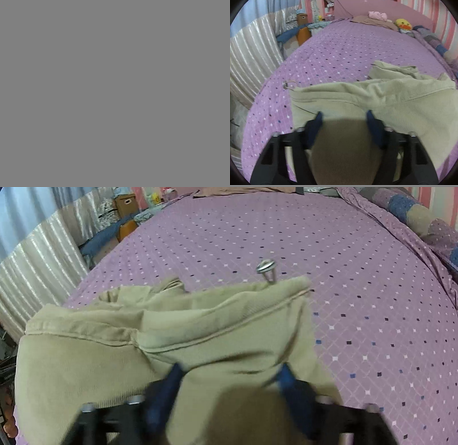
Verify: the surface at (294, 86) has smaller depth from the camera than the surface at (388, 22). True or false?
true

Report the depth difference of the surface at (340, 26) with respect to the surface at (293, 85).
about 0.483 m

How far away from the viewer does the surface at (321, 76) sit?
about 0.296 m

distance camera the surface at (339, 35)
about 0.543 m

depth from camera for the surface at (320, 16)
about 1.225 m

